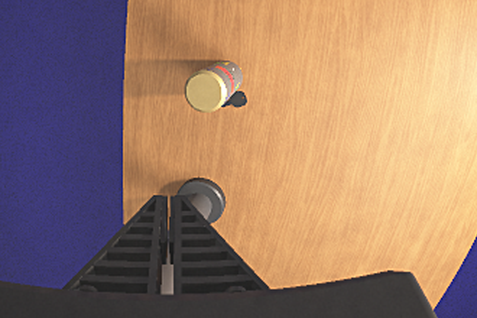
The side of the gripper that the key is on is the right.
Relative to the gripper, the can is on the right.
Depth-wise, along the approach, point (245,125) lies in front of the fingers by 37.3 centimeters.
